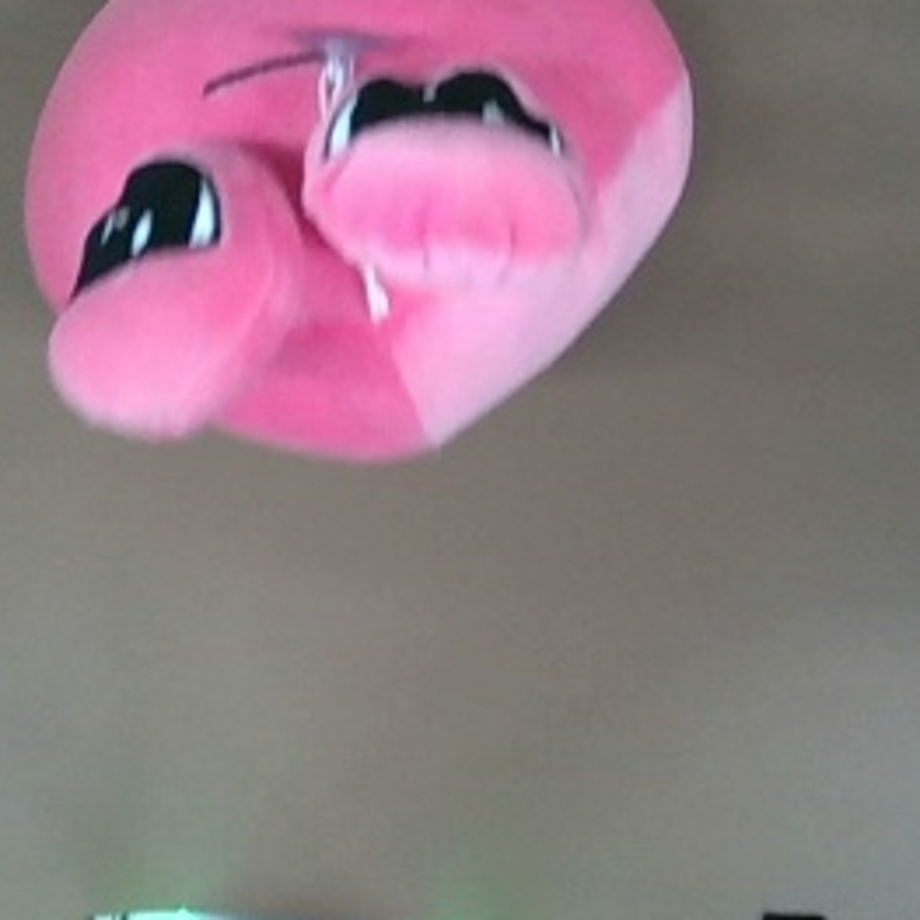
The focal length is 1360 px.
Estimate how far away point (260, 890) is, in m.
0.65
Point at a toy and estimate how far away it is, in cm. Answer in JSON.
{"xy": [365, 148], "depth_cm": 25.7}
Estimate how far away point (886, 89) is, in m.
0.43
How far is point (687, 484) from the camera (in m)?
0.52
